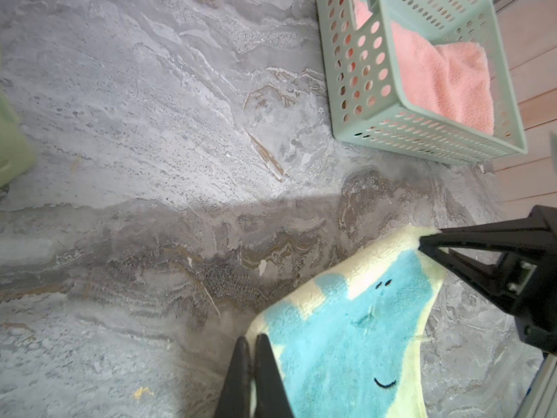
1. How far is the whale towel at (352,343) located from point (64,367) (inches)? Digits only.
8.8
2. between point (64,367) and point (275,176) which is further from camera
point (275,176)
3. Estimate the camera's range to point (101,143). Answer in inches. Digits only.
5.7
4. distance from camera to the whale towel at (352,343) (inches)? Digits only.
9.0
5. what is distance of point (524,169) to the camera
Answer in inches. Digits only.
23.0
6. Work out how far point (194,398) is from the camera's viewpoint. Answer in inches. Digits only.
6.0
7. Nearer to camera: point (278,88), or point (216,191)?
point (216,191)
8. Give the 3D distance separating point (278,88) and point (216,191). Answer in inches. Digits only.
5.0
